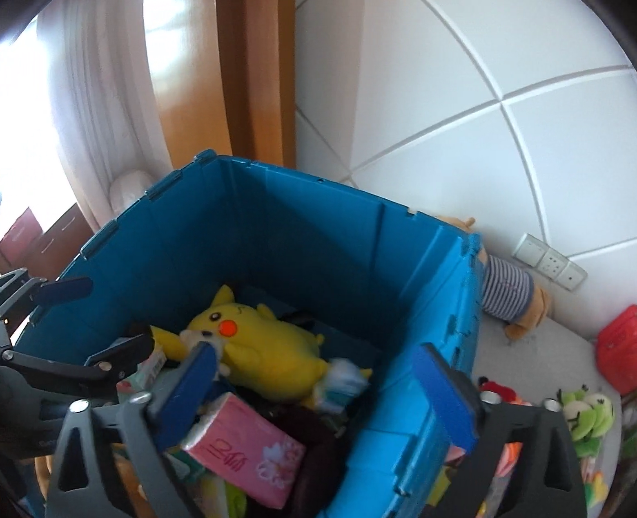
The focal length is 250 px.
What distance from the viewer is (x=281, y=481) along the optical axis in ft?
0.57

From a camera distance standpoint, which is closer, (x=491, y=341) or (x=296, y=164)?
(x=491, y=341)

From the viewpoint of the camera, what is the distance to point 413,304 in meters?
0.34

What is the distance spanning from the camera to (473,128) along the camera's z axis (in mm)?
389

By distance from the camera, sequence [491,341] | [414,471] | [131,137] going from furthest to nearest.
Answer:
[131,137] → [491,341] → [414,471]

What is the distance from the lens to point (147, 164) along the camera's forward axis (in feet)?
3.41

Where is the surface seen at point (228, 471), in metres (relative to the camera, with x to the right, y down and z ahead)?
(-0.082, 0.192, 0.158)

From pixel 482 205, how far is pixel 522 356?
1.241 feet

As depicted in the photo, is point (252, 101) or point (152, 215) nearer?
point (152, 215)

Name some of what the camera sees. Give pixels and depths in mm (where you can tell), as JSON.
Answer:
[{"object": "crate", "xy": [321, 246], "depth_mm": 364}, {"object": "pink tissue pack", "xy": [243, 447], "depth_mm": 180}, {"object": "red bag", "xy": [623, 348]}, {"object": "small blue-white pack", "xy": [341, 385], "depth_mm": 250}, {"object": "striped-shirt doll", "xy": [508, 295], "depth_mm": 426}, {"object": "green frog plush", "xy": [582, 413]}]

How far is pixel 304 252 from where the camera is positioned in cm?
38.9

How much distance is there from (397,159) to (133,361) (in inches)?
23.11

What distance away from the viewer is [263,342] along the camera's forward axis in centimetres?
31.2

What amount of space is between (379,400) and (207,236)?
349mm

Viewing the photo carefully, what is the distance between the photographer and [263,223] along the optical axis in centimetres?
39.2

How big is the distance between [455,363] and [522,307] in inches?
17.63

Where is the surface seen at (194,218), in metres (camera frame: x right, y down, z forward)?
(-0.190, -0.063, 0.350)

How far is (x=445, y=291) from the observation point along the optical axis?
0.23 meters
